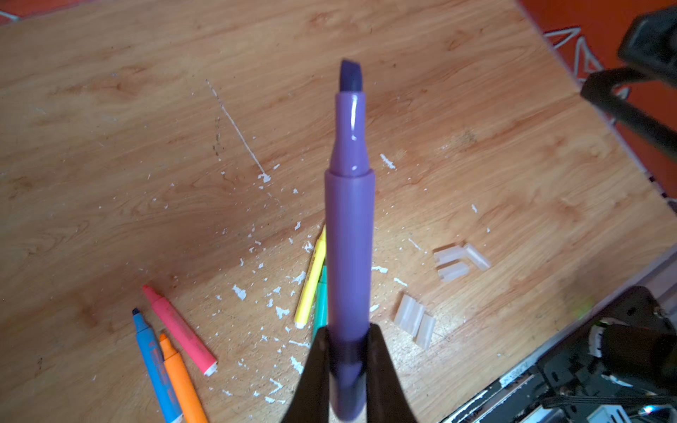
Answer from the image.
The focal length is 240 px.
How far into the scene is the purple pen located at x=350, y=220, counting from the camera?
Answer:
around 2.6 inches
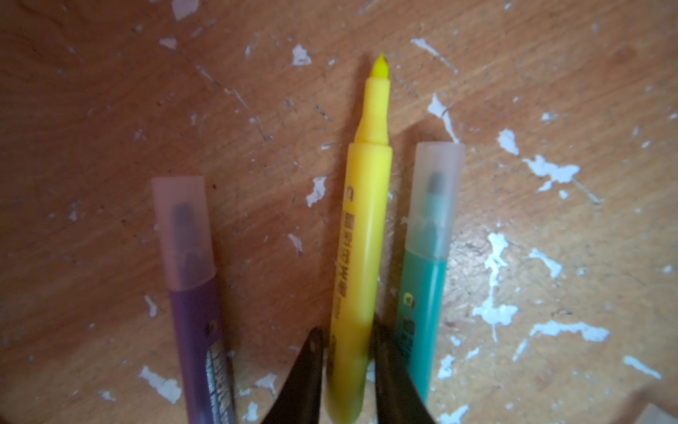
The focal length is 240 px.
How far into the scene is the spot at pixel x=345, y=184, counting from the camera?
Answer:
around 3.2 inches
